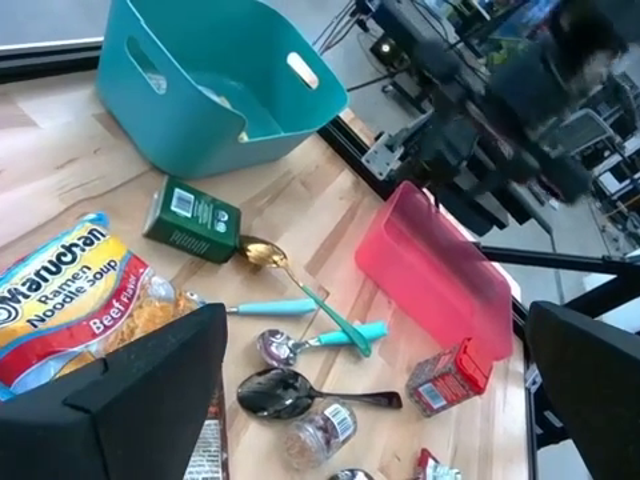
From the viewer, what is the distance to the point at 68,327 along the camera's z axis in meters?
0.273

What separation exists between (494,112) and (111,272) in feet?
1.050

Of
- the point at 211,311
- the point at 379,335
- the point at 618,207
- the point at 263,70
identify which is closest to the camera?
the point at 211,311

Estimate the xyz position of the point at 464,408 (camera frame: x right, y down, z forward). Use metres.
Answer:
(0.188, 0.219, 0.547)

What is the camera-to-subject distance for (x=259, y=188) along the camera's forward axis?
54.4 centimetres

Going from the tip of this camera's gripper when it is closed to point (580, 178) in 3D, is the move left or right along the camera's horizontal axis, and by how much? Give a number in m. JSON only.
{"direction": "right", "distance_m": 0.195}

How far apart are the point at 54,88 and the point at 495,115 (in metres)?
0.413

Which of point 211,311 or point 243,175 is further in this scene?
point 243,175

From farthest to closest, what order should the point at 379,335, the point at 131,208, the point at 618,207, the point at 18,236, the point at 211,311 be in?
the point at 618,207 > the point at 379,335 > the point at 131,208 > the point at 18,236 > the point at 211,311

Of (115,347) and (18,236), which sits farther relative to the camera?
(18,236)

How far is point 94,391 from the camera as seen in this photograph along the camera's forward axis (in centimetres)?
6.5

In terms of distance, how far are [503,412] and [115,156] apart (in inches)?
23.17

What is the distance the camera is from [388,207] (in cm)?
60.5

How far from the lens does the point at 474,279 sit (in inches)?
28.10

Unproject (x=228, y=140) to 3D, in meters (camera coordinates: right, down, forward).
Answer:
(-0.088, -0.096, 0.423)

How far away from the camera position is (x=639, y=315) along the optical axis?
4.115m

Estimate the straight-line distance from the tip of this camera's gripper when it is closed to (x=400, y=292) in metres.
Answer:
0.477

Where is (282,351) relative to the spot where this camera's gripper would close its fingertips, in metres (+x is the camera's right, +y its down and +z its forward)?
(-0.049, 0.081, 0.286)

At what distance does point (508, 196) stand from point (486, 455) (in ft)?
2.602

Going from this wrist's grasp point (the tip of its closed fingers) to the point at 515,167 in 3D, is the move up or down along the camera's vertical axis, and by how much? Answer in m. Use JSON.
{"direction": "up", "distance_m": 0.082}

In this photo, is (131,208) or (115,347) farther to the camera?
(131,208)

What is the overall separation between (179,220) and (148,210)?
43 millimetres

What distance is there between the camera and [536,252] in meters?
0.706

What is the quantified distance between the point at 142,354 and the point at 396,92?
3.944 metres

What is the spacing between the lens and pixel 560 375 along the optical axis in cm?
9.1

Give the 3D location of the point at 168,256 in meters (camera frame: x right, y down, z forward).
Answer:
(-0.138, 0.015, 0.401)

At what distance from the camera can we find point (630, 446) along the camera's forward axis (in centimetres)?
7.2
